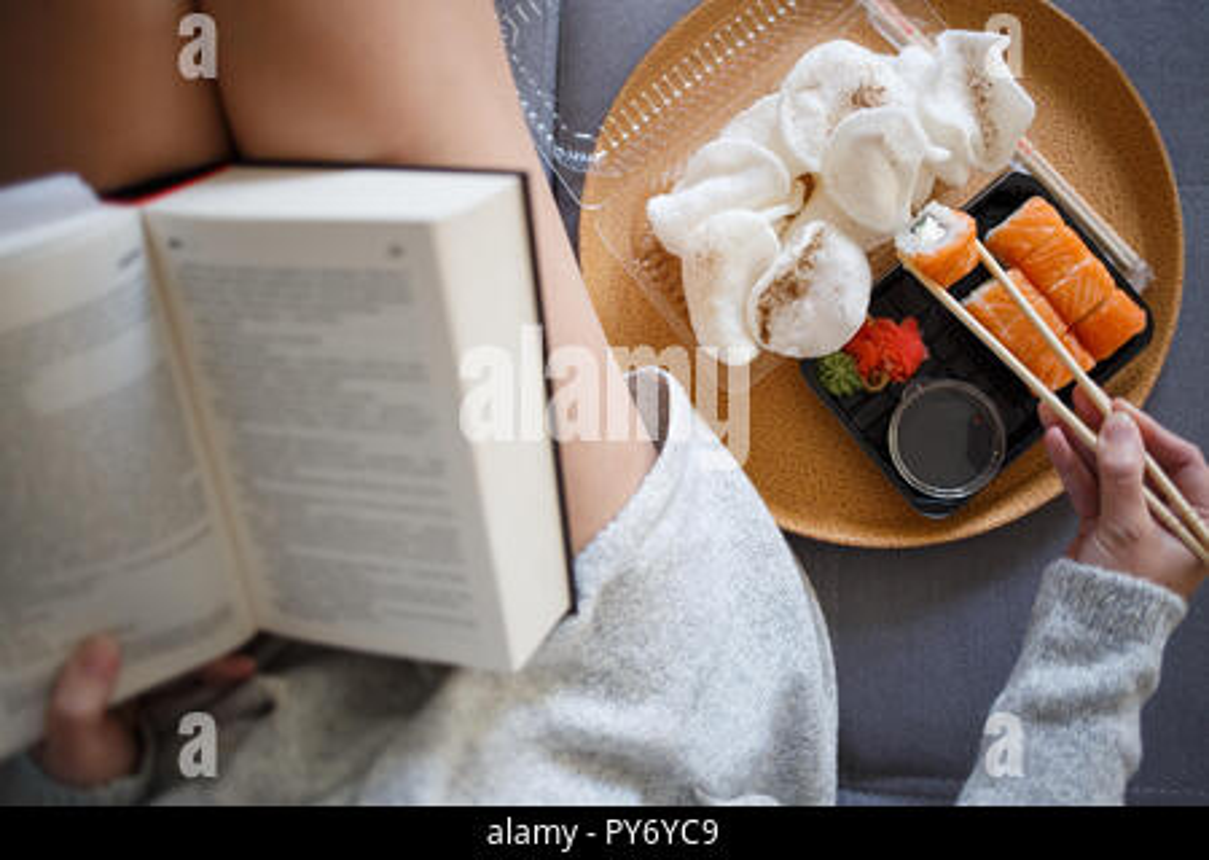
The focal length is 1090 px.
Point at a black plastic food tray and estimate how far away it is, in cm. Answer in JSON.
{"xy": [963, 350], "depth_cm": 60.1}
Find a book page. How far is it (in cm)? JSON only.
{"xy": [337, 425], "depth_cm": 39.4}
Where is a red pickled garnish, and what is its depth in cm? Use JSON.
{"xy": [887, 350], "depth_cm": 58.9}
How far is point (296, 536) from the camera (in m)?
0.418
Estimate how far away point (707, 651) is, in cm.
49.7
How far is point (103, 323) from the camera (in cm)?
38.7
